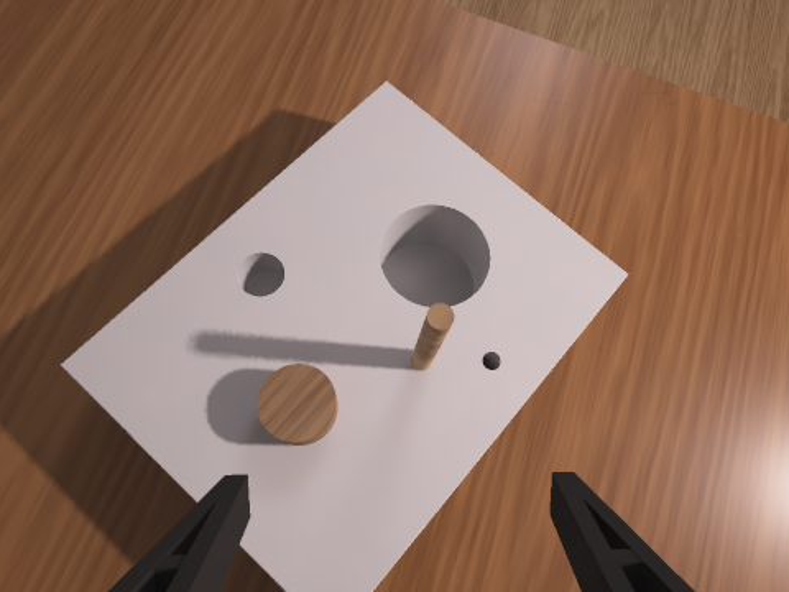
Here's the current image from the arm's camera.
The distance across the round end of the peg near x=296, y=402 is 29 millimeters.
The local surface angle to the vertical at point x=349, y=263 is 90 deg.
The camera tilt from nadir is 19 deg.
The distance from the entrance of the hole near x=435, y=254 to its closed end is 42 millimeters.
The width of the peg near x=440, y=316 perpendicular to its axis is 9 millimeters.
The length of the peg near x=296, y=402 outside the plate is 16 millimeters.
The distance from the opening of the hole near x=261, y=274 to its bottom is 19 millimeters.
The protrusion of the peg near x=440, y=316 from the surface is 64 millimeters.
